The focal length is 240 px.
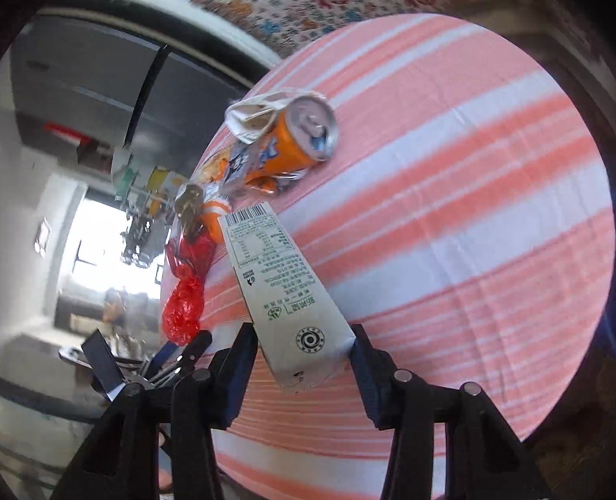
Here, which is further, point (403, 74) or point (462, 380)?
point (403, 74)

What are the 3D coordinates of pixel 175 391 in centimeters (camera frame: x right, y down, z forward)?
(-4.4, 4.7, 6.2)

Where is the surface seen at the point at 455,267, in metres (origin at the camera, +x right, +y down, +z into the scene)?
(0.082, 0.009, 0.118)

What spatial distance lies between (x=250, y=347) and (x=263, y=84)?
543mm

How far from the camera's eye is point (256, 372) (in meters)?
0.198

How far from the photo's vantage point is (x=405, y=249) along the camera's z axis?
0.144m

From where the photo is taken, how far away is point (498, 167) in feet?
0.361

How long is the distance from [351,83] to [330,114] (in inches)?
3.70

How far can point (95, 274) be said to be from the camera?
2090 mm

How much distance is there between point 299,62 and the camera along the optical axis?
1.267ft

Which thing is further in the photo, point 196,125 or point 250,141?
point 196,125

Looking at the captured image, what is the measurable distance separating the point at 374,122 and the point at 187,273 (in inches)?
11.00

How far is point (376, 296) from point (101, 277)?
3.209 m

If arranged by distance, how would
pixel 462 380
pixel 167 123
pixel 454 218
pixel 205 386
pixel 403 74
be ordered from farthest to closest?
pixel 167 123 > pixel 403 74 > pixel 454 218 > pixel 462 380 > pixel 205 386

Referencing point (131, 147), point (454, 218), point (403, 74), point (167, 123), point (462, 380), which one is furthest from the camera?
point (131, 147)

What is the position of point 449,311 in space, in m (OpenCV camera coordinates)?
(0.077, 0.032, 0.114)

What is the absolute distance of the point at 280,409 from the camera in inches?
6.57

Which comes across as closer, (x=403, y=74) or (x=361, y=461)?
(x=361, y=461)

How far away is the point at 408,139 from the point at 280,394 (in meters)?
0.228

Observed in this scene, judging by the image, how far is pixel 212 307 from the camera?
27.2cm

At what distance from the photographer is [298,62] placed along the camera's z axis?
1.280 feet

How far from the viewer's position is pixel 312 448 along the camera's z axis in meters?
0.134

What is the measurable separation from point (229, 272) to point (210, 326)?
0.070 m
